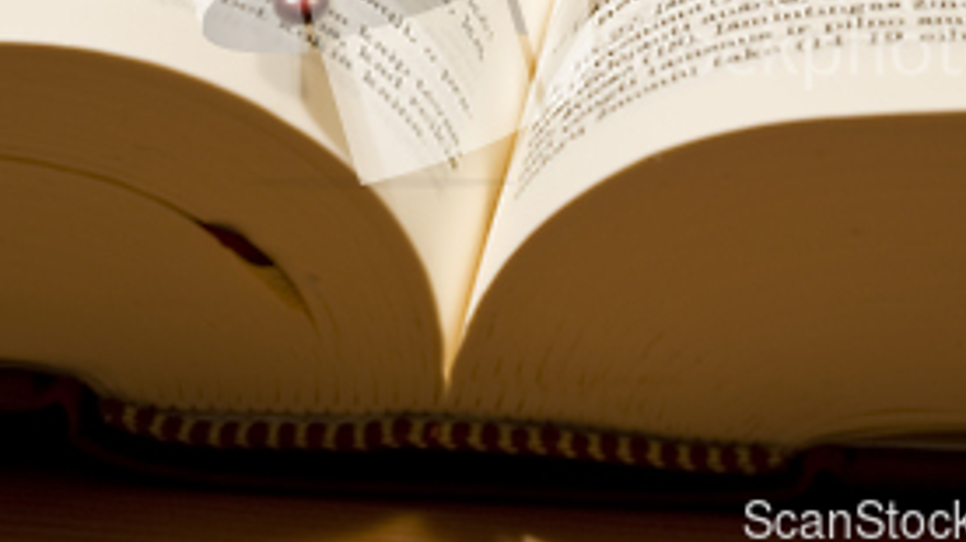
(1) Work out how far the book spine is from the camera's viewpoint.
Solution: 175 mm
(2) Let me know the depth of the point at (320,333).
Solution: 172 mm
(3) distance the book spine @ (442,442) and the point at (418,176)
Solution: 24 mm
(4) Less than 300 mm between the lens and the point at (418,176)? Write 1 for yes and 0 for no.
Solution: 1
